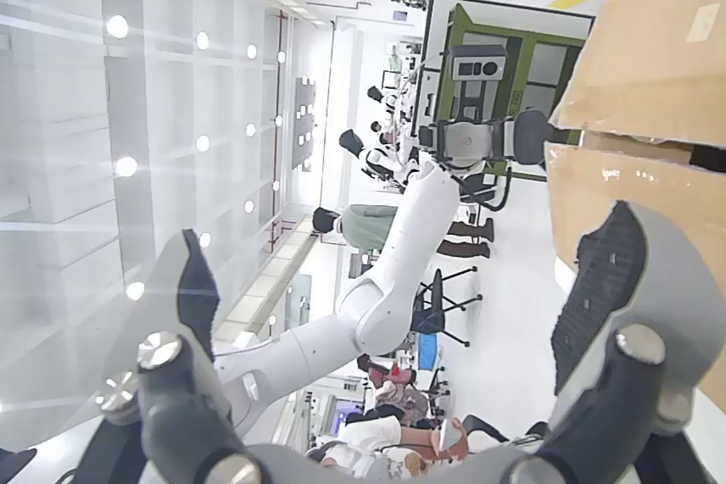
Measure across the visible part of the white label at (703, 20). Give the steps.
Actual span ≈ 2.1 cm
Endpoints: (695, 41), (711, 3)
Apparent span = sqrt((711 - 695)^2 + (41 - 3)^2) = 41 px
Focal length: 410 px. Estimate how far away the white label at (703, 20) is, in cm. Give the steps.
Depth = focal length * actual span / apparent span = 410 * 2.1 / 41 = 21.0 cm
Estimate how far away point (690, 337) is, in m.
0.070
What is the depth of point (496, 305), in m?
3.121
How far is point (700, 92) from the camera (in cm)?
20.2
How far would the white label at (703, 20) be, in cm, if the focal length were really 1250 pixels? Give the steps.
Depth = focal length * actual span / apparent span = 1250 * 2.1 / 41 = 64.0 cm
